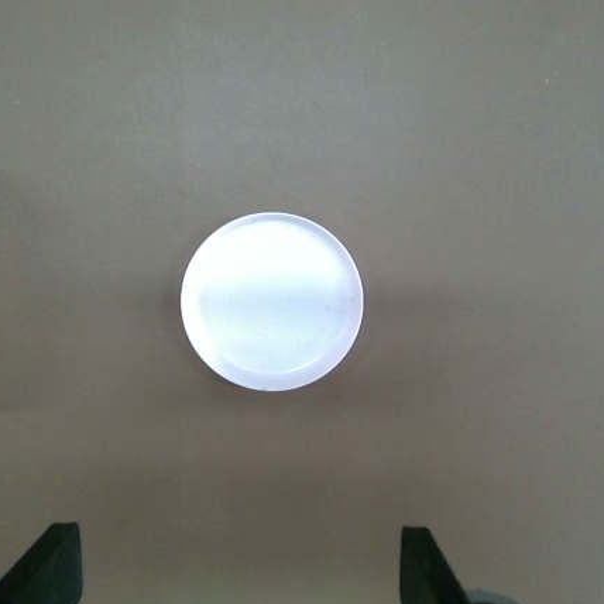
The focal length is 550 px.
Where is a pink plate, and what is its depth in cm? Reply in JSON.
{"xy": [270, 299], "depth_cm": 56.9}
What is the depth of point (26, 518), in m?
0.635
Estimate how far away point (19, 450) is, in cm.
61.3
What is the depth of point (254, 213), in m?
0.540
